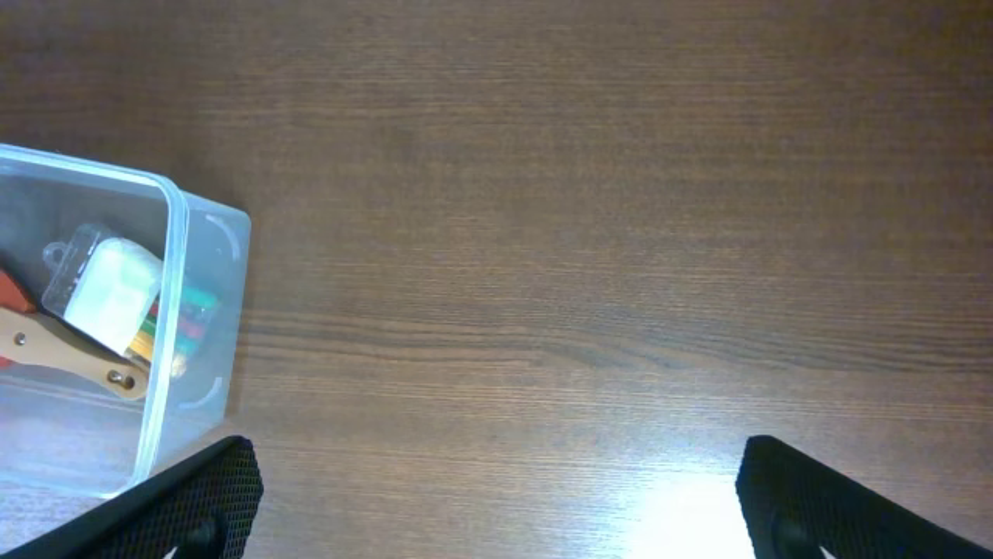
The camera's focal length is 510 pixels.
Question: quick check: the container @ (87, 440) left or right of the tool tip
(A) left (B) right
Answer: (A)

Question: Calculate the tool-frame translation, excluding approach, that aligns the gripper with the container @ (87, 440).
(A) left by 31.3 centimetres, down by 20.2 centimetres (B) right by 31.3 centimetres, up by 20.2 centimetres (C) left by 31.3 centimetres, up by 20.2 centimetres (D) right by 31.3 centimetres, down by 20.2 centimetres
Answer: (A)

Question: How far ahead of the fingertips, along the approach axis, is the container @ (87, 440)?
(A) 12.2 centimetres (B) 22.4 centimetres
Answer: (B)

